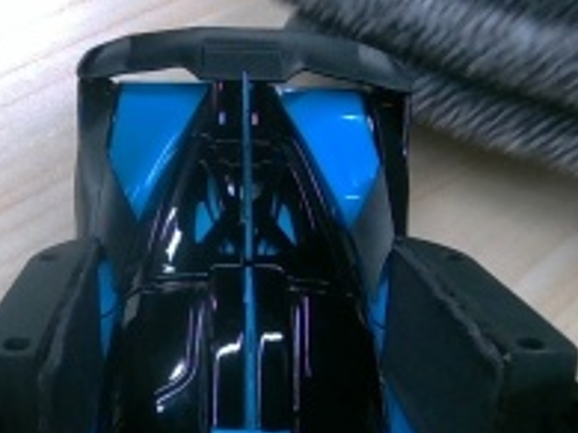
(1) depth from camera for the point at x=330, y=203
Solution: approx. 105 millimetres
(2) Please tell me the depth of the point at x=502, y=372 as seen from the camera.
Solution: approx. 70 millimetres
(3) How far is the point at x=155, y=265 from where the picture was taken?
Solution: approx. 94 millimetres
